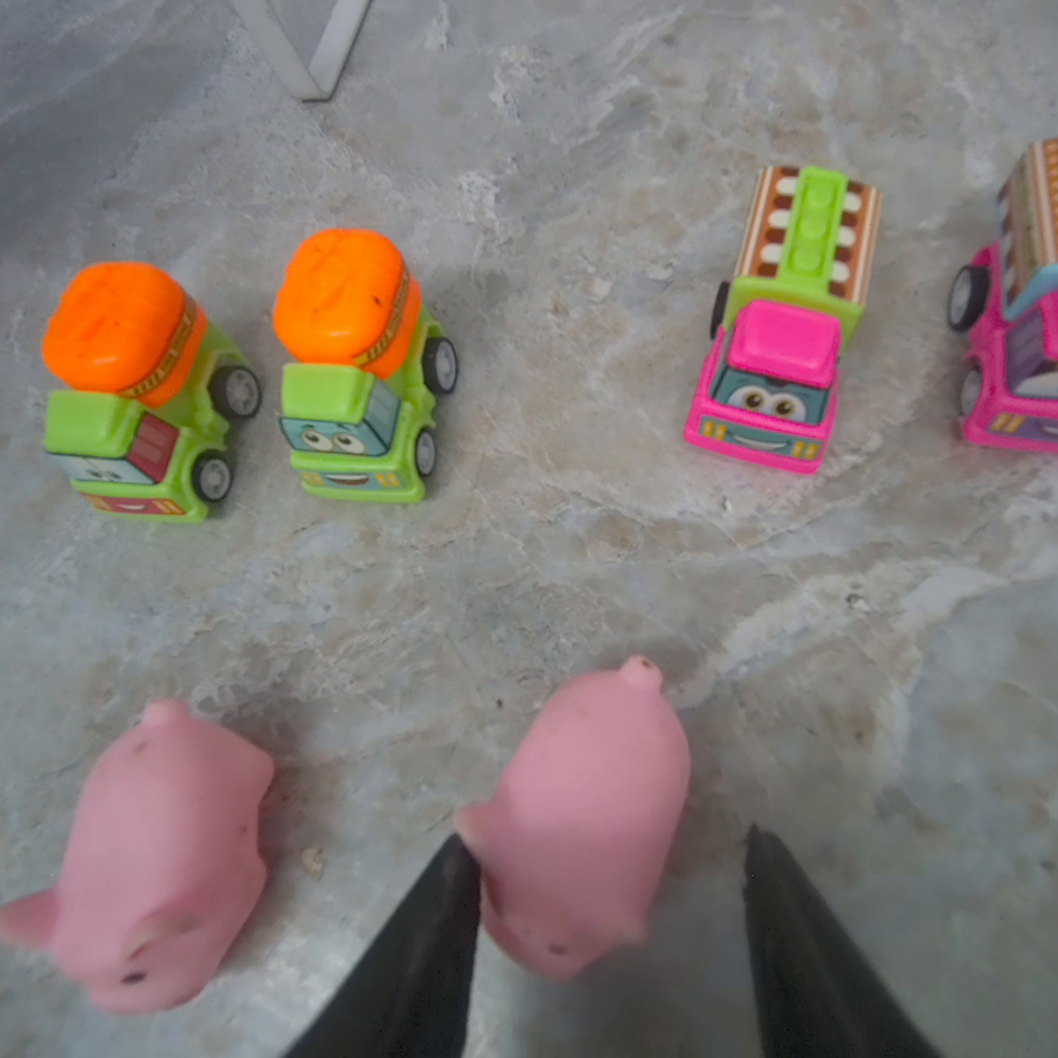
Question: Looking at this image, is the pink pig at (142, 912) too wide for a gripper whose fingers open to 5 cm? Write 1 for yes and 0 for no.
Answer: 0

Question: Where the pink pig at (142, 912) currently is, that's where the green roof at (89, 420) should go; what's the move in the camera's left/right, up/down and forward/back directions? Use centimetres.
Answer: right by 3.4, down by 8.1, back by 2.9

